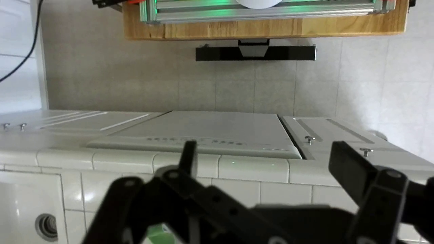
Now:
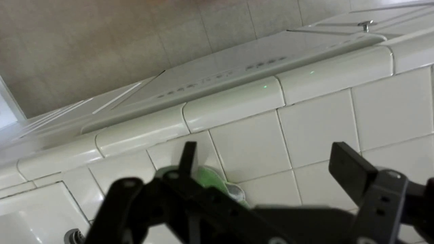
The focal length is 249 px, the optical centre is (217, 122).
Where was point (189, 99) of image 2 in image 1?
[164, 150]
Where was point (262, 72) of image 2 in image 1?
[217, 149]
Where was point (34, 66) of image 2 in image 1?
[73, 70]
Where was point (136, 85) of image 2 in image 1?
[143, 116]
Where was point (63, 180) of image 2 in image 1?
[61, 174]
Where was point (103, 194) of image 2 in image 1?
[82, 193]
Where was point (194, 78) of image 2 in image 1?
[180, 133]
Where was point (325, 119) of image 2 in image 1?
[240, 195]
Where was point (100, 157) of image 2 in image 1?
[91, 168]
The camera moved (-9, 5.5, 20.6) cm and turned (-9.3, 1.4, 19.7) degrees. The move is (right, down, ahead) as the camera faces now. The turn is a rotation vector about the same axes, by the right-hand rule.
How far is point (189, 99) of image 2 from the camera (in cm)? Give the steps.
Same point in image 1: (164, 150)
Lens distortion: small
Corrected for the turn = (164, 150) rotated by (9.3, -1.4, -19.7) degrees = (164, 127)
Shift in y = 127 - 99 = 28 px
Pixels from centre = 127 - 122 = 5 px
Depth = (focal length * move down - pixels from centre * move ahead) / shift = (249 * 5.5 - 5 * 20.6) / 28 = (1369.5 - 103) / 28 = 1266.5 / 28 = 45.2 cm
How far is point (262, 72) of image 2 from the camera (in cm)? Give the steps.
Same point in image 1: (217, 149)
Lens distortion: small
Corrected for the turn = (217, 149) rotated by (9.3, -1.4, -19.7) degrees = (213, 109)
Shift in x = 213 - 262 = -49 px
Pixels from centre = 213 - 217 = -4 px
Depth = (focal length * move right - pixels from centre * move ahead) / shift = (249 * (-9) - (-4) * 20.6) / (-49) = (-2241 - (-82.4)) / (-49) = -2158.6 / (-49) = 44.1 cm
